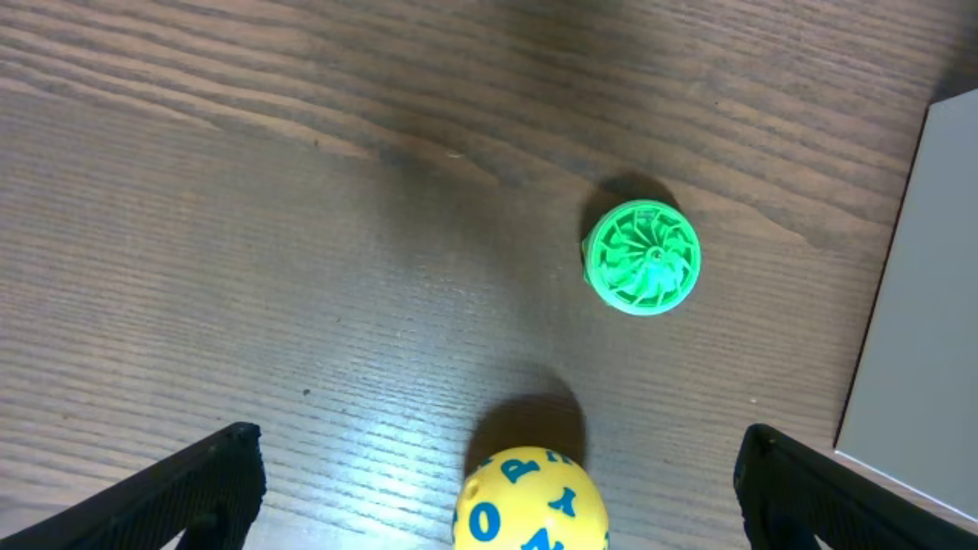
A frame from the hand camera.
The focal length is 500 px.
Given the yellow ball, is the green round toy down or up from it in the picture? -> up
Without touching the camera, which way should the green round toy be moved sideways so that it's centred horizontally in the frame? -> left
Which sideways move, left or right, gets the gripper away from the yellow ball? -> left
